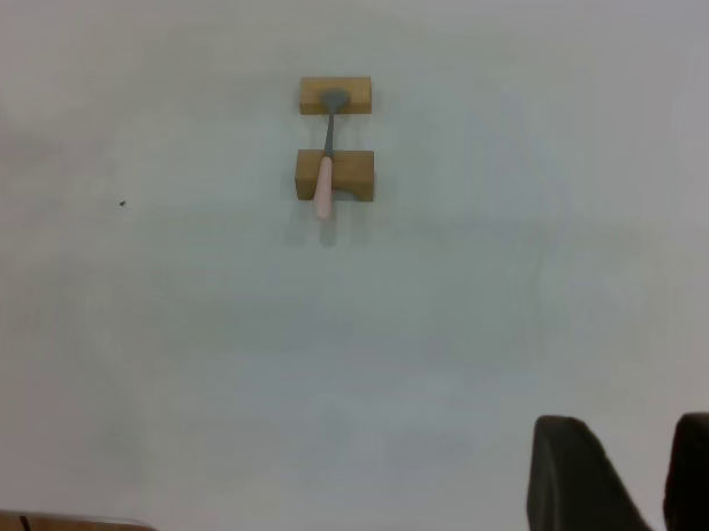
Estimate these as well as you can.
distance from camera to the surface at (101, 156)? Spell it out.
Fifty-eight centimetres.
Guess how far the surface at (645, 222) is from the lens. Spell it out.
Fifty-four centimetres.
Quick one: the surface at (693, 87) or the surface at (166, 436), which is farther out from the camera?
The surface at (693, 87).
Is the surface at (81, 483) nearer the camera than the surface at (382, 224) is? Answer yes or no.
Yes.
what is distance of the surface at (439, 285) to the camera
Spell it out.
Fifty-two centimetres.
